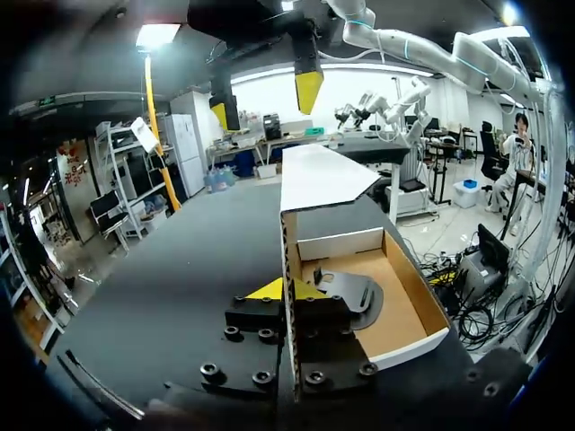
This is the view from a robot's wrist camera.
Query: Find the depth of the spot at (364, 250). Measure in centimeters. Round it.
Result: 28 cm
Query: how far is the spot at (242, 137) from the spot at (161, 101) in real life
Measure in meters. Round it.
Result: 2.59 m
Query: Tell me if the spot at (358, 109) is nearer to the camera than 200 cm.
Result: yep
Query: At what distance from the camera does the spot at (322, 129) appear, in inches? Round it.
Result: 167 in
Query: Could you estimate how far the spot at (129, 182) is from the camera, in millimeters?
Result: 2121 mm
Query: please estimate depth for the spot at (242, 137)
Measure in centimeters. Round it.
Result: 452 cm
